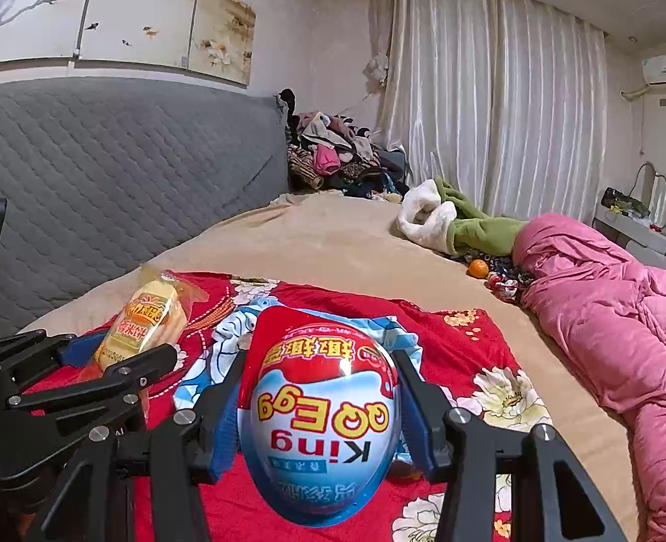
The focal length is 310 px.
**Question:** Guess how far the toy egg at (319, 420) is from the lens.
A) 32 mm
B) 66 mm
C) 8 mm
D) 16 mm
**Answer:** B

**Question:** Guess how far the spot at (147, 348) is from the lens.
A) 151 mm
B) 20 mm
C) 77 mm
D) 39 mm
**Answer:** A

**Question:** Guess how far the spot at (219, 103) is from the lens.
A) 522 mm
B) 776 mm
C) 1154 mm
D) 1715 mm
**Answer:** C

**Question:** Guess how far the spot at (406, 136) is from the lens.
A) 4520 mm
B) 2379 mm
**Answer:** B

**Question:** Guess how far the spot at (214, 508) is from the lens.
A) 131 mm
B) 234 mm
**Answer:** B

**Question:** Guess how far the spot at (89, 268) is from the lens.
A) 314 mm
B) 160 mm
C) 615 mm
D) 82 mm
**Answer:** C

